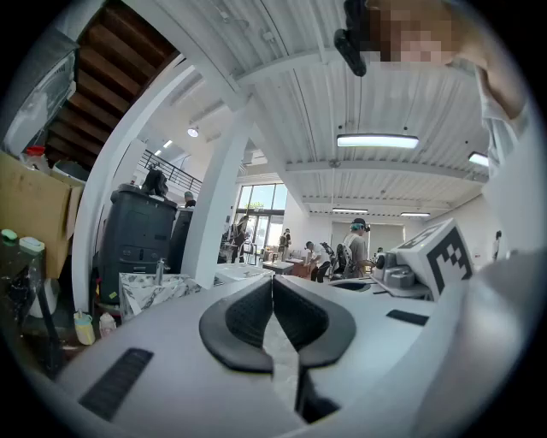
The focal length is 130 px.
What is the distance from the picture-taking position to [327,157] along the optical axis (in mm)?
2234

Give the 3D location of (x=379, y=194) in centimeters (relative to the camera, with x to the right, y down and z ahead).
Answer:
(315.0, -55.9, 307.1)

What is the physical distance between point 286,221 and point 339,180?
3028mm

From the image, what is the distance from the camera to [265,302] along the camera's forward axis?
3.59 inches

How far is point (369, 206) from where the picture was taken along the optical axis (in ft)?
11.520

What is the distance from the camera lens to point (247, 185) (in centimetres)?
709.2

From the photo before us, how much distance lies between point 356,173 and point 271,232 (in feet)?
13.381

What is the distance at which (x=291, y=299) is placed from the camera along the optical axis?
81 mm

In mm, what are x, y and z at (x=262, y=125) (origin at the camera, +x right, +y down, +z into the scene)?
(-119, -1250, 1608)

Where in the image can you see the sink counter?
(154,288)

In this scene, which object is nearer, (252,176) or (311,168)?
(311,168)

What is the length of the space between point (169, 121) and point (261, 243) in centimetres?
648.2

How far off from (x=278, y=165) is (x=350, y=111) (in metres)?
1.507

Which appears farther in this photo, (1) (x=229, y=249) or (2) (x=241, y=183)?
(2) (x=241, y=183)

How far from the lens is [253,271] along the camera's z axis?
1.378 m

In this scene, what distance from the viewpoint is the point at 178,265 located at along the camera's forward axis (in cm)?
118.4

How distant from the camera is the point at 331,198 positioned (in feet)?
12.778

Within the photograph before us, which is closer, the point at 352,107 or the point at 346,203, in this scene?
the point at 352,107
